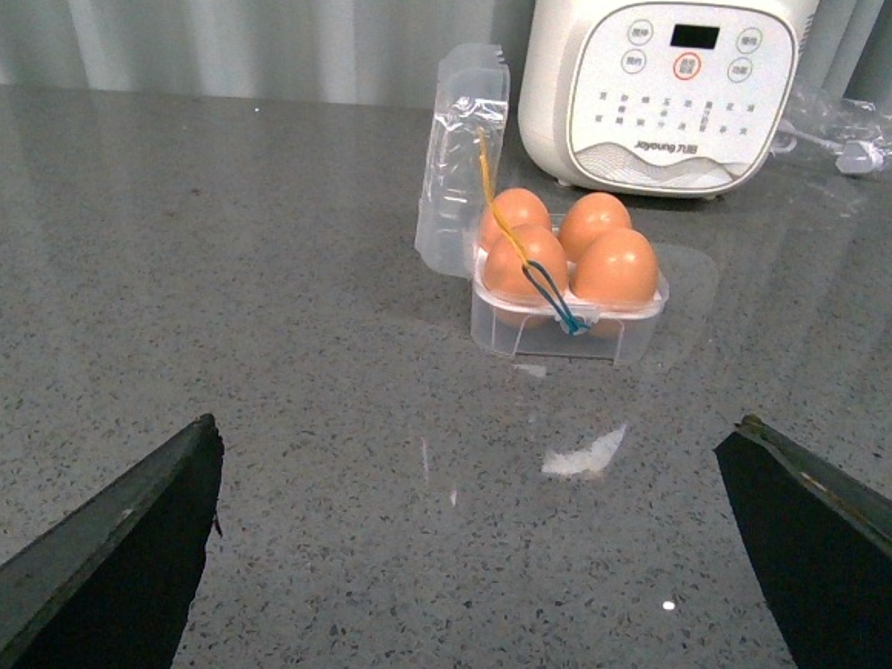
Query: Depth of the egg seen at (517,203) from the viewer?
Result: 13.2 inches
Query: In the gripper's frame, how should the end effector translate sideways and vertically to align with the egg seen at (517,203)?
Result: 1.8 inches right, then 1.9 inches down
